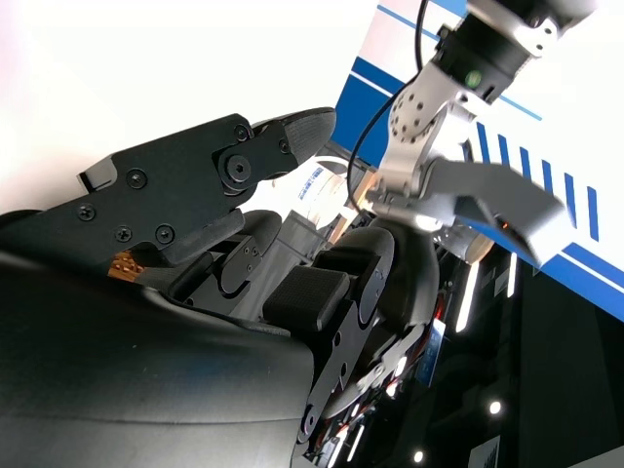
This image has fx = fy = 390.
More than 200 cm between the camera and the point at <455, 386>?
Yes.
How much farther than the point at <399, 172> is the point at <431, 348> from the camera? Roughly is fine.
~350 cm.
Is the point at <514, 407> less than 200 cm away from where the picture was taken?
No.
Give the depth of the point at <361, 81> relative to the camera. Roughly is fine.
~110 cm.
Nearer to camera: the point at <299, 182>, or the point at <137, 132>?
The point at <137, 132>.
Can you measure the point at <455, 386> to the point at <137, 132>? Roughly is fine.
~367 cm.
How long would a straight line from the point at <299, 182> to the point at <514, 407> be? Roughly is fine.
~283 cm.
